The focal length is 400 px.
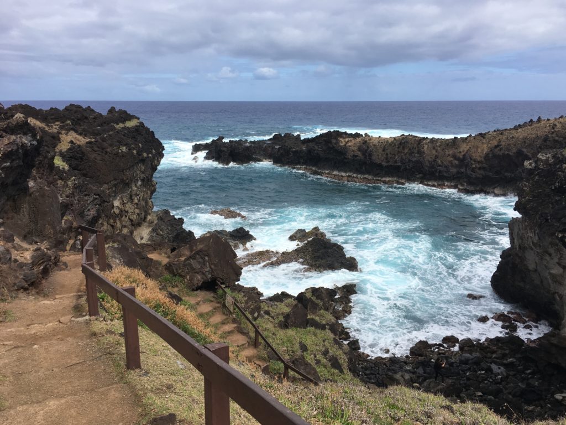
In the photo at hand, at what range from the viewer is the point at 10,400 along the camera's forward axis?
439cm

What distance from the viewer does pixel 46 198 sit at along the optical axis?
1116 centimetres

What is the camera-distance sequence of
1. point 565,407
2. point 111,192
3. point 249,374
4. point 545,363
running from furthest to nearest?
point 111,192
point 545,363
point 565,407
point 249,374

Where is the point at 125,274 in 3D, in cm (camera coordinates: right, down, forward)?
(-374, 146, 943)

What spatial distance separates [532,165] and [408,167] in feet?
103

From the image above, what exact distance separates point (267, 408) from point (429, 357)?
1492cm

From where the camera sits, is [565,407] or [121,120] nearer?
[565,407]

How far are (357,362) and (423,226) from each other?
20.1 meters

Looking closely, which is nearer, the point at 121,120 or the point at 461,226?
the point at 121,120

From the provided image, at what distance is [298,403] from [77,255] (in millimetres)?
8310

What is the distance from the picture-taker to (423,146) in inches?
1943

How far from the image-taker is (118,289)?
4.95 metres

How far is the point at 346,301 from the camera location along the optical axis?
1948 cm

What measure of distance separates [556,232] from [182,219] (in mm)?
23711

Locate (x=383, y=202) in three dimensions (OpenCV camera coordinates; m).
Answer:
(10.35, -1.00, 41.06)

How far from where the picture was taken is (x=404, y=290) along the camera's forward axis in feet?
68.6

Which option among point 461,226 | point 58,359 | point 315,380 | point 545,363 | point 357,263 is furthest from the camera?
point 461,226

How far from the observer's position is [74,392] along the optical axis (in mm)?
4570

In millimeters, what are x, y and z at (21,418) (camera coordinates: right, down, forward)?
(-2697, 2116, 4102)

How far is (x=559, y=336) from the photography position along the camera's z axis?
44.7 ft

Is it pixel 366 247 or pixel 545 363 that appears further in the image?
pixel 366 247

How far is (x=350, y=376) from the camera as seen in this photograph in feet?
42.0

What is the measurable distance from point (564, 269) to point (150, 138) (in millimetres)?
24045
